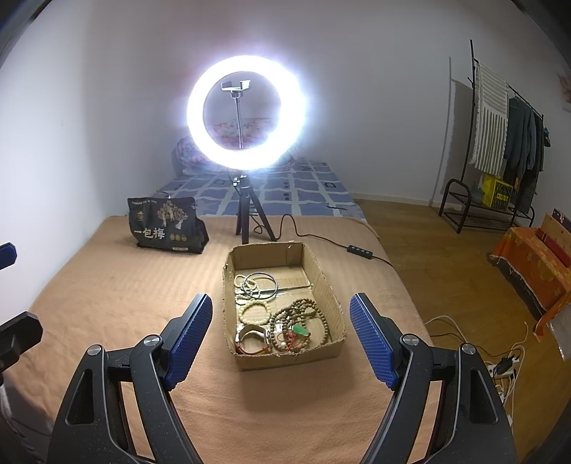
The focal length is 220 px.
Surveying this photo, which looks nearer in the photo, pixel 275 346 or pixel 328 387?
pixel 328 387

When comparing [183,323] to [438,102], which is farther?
[438,102]

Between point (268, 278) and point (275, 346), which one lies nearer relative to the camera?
point (275, 346)

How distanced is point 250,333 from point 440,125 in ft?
7.117

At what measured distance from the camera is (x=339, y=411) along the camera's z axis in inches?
8.96

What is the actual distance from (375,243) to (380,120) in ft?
4.546

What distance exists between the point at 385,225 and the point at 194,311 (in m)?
1.560

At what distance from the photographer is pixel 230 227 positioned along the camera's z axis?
0.668 m

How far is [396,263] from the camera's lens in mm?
1077

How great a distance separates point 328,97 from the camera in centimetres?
140.9

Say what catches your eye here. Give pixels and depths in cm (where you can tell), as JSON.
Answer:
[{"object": "black snack bag", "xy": [166, 227], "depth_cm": 52.7}, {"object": "cream bead bracelet", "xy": [254, 312]}, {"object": "clothes rack", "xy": [473, 113]}, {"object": "dark metal bangle", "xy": [262, 284]}, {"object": "small tripod", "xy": [244, 205], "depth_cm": 51.6}, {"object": "open cardboard box", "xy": [323, 286], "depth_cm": 38.6}]

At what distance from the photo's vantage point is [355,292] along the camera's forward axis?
0.439 meters

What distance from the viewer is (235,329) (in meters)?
0.343

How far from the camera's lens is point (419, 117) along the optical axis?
4.602ft

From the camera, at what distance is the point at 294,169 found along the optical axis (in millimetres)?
1378

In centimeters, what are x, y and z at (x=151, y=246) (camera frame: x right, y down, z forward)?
(-37.0, 2.5, 54.8)

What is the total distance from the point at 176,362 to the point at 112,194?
939mm

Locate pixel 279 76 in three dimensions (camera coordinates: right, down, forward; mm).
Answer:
(-4, -314, 348)
